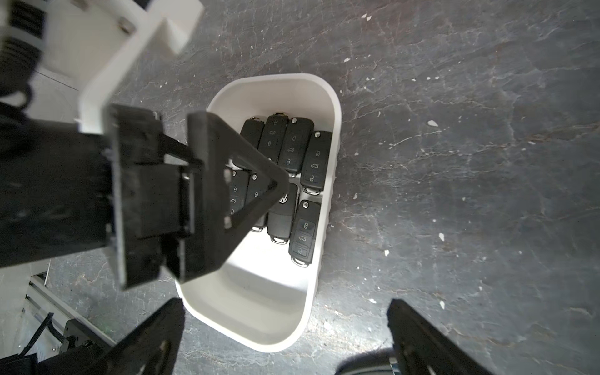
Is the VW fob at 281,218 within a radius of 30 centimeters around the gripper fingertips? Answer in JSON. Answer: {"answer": true}
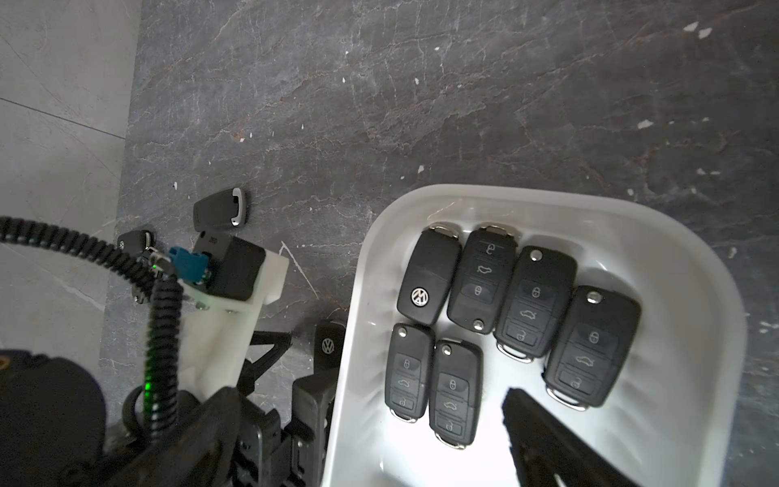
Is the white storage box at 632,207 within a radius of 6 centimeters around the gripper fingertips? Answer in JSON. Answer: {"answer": false}
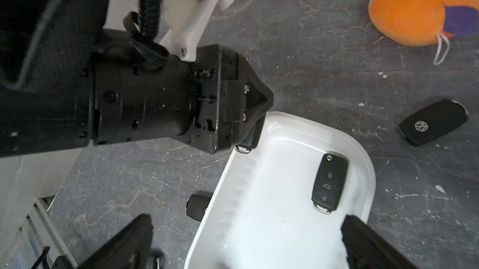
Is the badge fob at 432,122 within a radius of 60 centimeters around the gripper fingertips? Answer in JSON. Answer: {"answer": true}
